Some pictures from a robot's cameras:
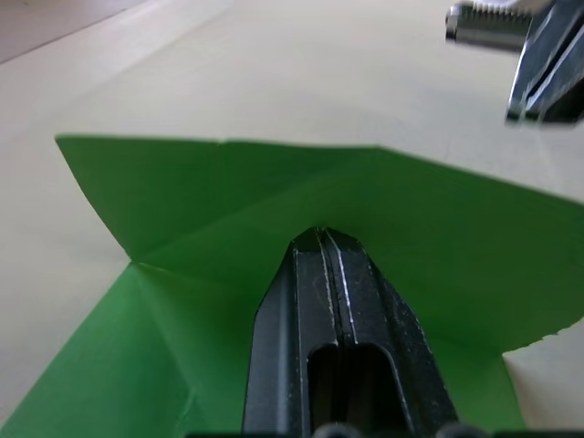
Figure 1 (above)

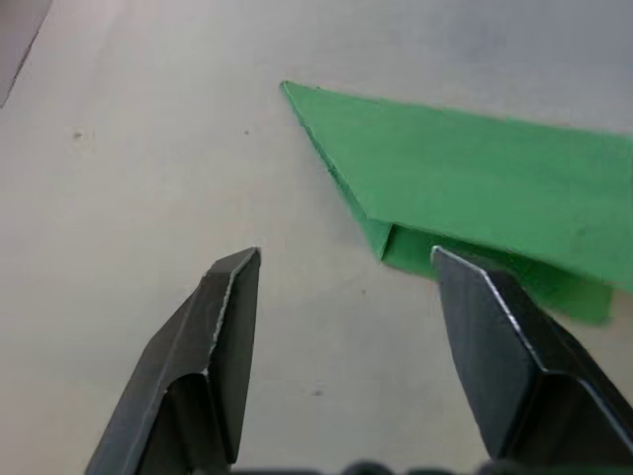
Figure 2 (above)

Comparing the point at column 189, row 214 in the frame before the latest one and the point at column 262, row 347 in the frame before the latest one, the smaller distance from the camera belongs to the point at column 262, row 347 in the frame before the latest one.
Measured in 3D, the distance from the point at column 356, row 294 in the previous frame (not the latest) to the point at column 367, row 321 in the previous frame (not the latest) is 0.6 cm.
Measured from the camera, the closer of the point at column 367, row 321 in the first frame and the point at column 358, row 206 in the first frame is the point at column 367, row 321 in the first frame.
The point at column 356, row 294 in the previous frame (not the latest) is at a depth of 6.6 cm.
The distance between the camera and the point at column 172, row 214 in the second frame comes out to 15.4 cm.
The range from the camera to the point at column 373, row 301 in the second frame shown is 12.4 cm.
